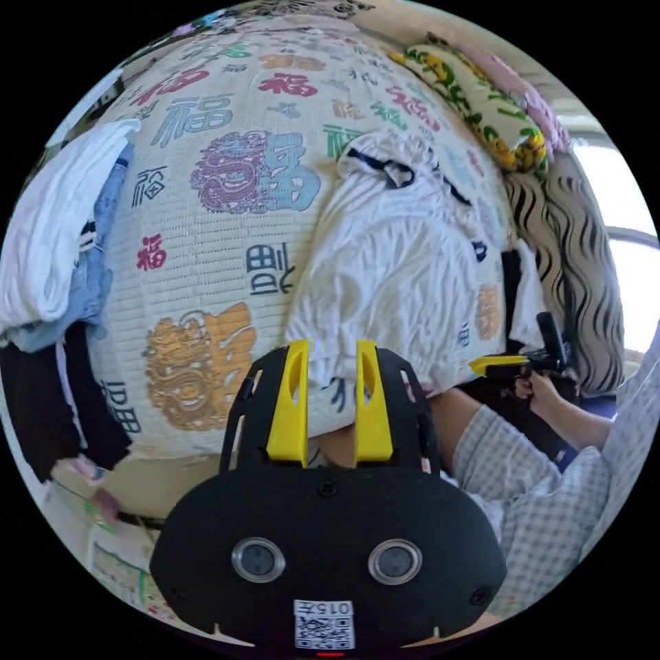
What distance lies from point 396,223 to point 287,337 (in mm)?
245

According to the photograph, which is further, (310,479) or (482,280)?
(482,280)

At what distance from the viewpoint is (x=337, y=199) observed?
0.23m

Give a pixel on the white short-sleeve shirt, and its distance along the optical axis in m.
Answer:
(399, 254), 0.272 m

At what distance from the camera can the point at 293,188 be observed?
20.9 centimetres

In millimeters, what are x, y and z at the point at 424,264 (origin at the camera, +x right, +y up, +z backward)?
(159, 126, -301)

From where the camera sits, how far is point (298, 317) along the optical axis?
238 mm

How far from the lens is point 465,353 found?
0.38 m

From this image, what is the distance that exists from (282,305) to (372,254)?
0.14 metres

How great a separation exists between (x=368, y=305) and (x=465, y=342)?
0.929 feet

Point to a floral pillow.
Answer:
(481, 103)

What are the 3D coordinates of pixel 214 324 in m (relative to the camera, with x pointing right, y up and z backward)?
(-0.141, 0.015, -0.205)

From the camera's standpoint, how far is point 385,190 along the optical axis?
257 millimetres

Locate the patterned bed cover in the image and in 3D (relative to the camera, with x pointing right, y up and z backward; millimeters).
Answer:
(205, 227), at (-153, 132, -180)

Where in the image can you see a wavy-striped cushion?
(577, 247)

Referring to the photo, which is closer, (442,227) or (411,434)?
(411,434)

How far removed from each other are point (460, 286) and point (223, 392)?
46.7 cm

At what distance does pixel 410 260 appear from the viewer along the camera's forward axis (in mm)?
286

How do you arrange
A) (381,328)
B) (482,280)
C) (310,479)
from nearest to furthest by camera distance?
(310,479), (381,328), (482,280)

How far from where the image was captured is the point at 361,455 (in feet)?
0.20

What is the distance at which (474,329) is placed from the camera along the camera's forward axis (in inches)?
15.35
